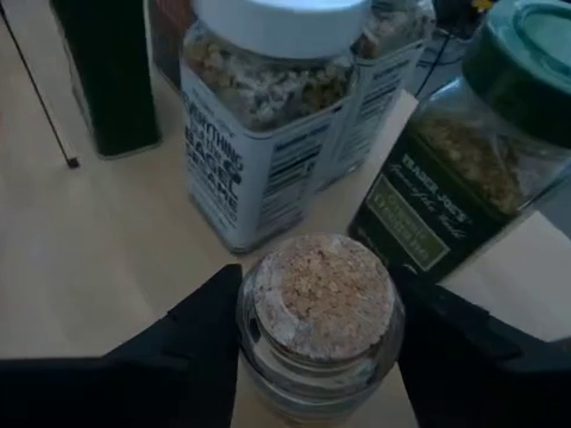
Which sits in front relative to the camera, the cork-topped jar located at (321, 312) or the point at (515, 363)?
Answer: the point at (515, 363)
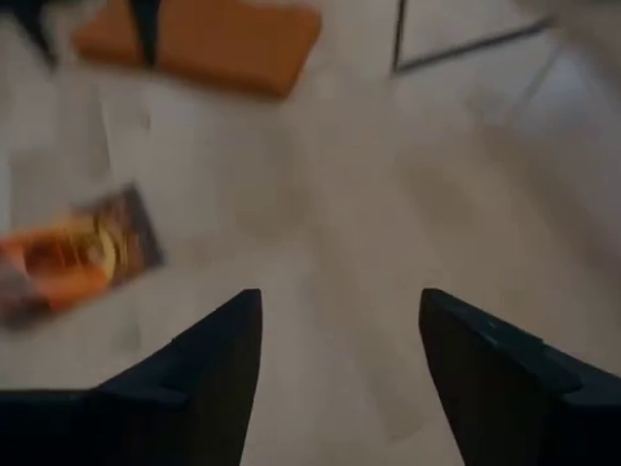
Which sits in front relative to the camera, the packet located at (58, 259) or the point at (212, 143)?
Answer: the packet located at (58, 259)
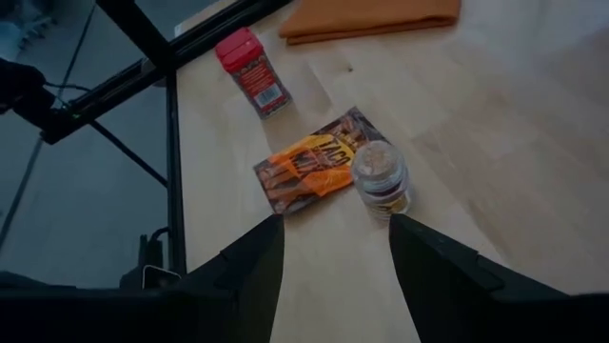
Which sits in front relative to the camera, the point at (296, 118) or the cork jar located at (378, 178)?
Answer: the cork jar located at (378, 178)
